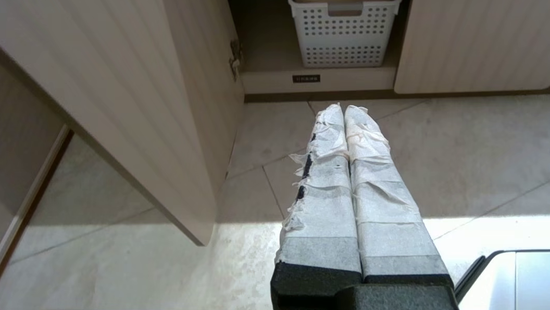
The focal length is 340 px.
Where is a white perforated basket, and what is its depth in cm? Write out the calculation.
Position in the image: (343, 30)
Edge pixels: (297, 31), (397, 12)
Size in the image = sqrt((397 - 297)^2 + (31 - 12)^2) = 102 px
Real size: about 23.7 cm
Distance from the camera = focal length * real size / size in the image = 340 * 23.7 / 102 = 79.0 cm
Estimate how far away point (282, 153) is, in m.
0.861
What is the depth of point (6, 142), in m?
0.736
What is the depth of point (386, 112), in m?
0.920
